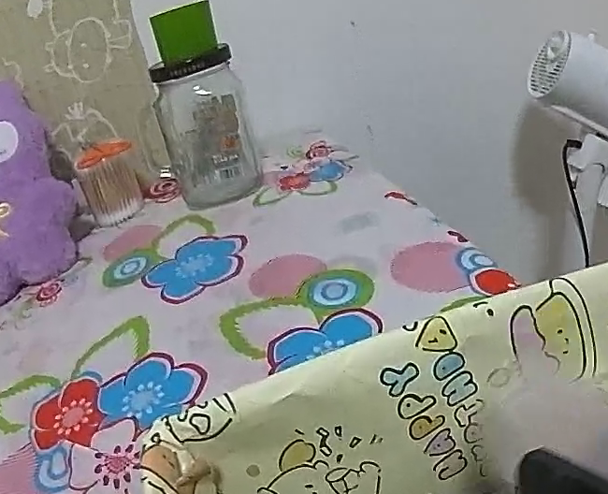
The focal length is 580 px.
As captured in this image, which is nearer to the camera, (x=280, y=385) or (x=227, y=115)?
(x=280, y=385)

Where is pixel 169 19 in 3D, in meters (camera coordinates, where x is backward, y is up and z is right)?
(-0.462, 0.202, -0.117)

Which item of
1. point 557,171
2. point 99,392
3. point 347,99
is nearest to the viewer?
point 99,392

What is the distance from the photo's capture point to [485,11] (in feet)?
2.209

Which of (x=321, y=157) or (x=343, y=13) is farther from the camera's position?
(x=343, y=13)

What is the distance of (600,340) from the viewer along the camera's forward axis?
17.7 centimetres

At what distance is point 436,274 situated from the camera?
0.360m

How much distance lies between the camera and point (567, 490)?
0.092m

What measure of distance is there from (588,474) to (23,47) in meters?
0.623

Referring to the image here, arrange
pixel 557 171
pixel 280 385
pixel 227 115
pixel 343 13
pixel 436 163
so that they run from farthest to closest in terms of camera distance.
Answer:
pixel 557 171 → pixel 436 163 → pixel 343 13 → pixel 227 115 → pixel 280 385

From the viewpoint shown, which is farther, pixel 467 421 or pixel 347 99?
pixel 347 99

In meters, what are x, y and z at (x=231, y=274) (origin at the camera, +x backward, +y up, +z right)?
(-0.414, -0.018, -0.052)

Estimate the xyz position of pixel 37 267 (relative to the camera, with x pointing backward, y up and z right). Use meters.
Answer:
(-0.485, -0.003, -0.239)

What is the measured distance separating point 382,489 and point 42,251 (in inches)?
16.28

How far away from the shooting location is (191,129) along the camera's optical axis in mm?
495

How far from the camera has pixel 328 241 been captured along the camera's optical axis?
424 millimetres

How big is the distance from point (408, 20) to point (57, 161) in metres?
0.417

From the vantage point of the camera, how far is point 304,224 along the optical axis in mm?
456

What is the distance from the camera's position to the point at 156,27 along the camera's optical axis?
46.7 cm

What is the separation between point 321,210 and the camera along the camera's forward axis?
1.555ft

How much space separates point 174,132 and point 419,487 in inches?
15.74

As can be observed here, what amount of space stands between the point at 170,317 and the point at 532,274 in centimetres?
68.3

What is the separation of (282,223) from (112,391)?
0.645 ft
